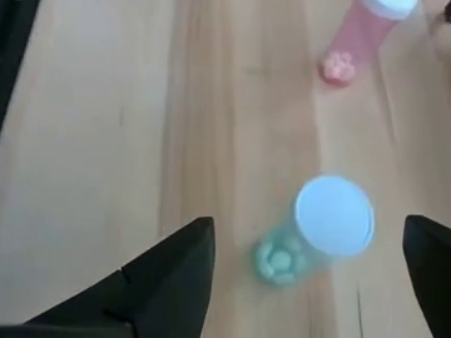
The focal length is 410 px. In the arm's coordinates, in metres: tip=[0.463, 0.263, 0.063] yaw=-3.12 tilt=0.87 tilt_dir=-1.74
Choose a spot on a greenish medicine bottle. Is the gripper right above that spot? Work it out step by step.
Greenish medicine bottle: pixel (320, 228)
Where the gripper would land: (310, 247)
Gap right in the picture ~ 0.002 m
Gap up in the picture ~ 0.005 m
Picture right, in the arm's axes = (cos(yaw), sin(yaw)) = (cos(-3.12), sin(-3.12)) = (-1.000, -0.022)
Picture up, in the arm's axes = (-sin(yaw), cos(yaw)) = (0.022, -1.000)
Move = gap right * picture right + gap up * picture up = 0.002 * (-1.000, -0.022) + 0.005 * (0.022, -1.000) = (-0.002, -0.005) m
New position = tip + move = (0.463, 0.263) + (-0.002, -0.005) = (0.461, 0.258) m
Distance to move = sqrt((-0.002)**2 + (-0.005)**2) = 0.005 m
Lined up (within 0.02 m)? 0.005 < 0.02, so yes
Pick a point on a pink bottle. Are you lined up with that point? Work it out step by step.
Pink bottle: pixel (368, 19)
Where the gripper would land: (310, 247)
Gap right in the picture ~ 0.033 m
Gap up in the picture ~ 0.109 m
Picture right, in the arm's axes = (cos(yaw), sin(yaw)) = (cos(-3.12), sin(-3.12)) = (-1.000, -0.022)
Picture up, in the arm's axes = (-sin(yaw), cos(yaw)) = (0.022, -1.000)
Move = gap right * picture right + gap up * picture up = 0.033 * (-1.000, -0.022) + 0.109 * (0.022, -1.000) = (-0.031, -0.110) m
New position = tip + move = (0.463, 0.263) + (-0.031, -0.110) = (0.432, 0.153) m
Distance to move = sqrt((-0.031)**2 + (-0.110)**2) = 0.114 m
Lined up (within 0.02 m)? 0.114 >= 0.02, so no
